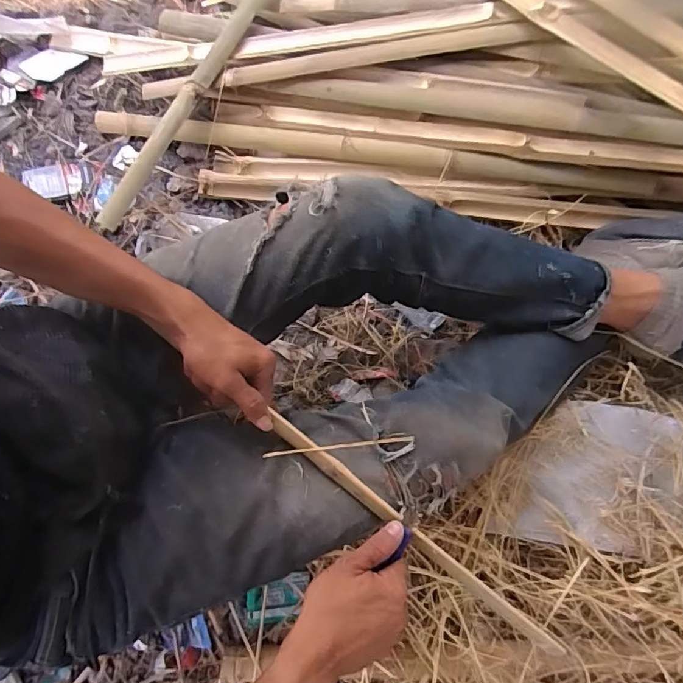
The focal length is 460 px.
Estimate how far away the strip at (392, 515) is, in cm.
46.2
